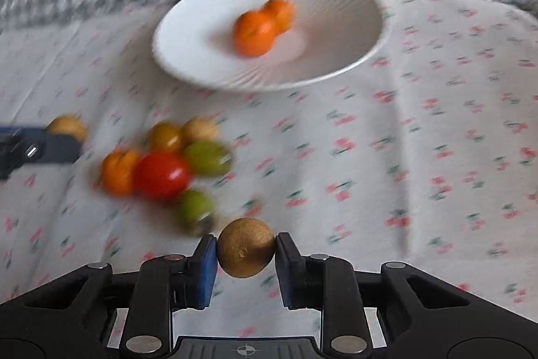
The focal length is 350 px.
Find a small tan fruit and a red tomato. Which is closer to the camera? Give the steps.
Small tan fruit: at (247, 240), depth ≈ 13.0 cm
Red tomato: at (161, 175), depth ≈ 23.2 cm
Depths: 13.0 < 23.2
Closer to the camera: small tan fruit
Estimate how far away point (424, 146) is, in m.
0.240
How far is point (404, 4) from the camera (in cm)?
33.3
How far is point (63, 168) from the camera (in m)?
0.283
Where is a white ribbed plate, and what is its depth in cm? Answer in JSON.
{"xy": [336, 31], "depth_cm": 31.2}
